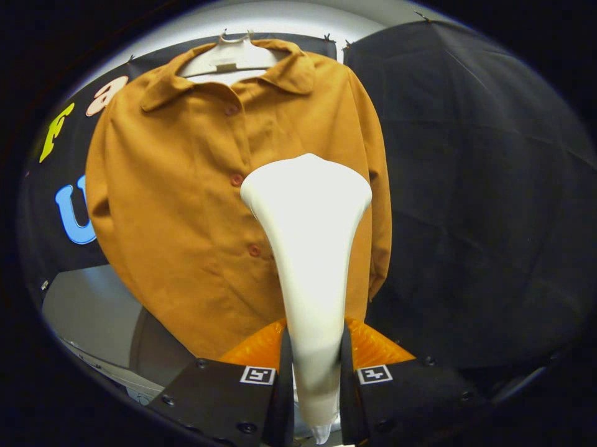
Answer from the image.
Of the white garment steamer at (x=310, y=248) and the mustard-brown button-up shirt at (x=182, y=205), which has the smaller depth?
white garment steamer
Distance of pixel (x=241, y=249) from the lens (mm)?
244
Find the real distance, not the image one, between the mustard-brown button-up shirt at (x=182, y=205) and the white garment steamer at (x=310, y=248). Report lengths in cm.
18.1
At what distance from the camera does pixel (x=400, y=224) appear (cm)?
66.2
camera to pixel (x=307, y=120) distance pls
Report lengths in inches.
8.9
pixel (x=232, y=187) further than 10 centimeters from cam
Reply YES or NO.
YES
